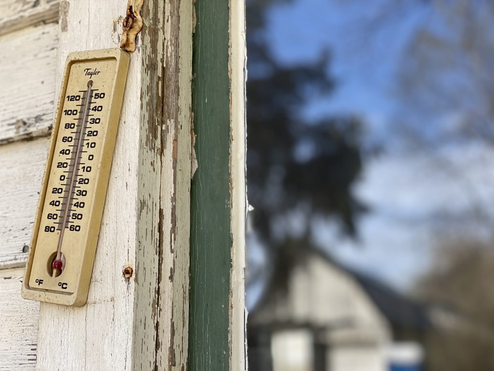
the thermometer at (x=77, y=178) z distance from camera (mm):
626
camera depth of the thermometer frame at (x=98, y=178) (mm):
619
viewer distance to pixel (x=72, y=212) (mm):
622
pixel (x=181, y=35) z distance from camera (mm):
686
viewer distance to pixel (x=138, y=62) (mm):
641
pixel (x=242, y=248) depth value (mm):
666
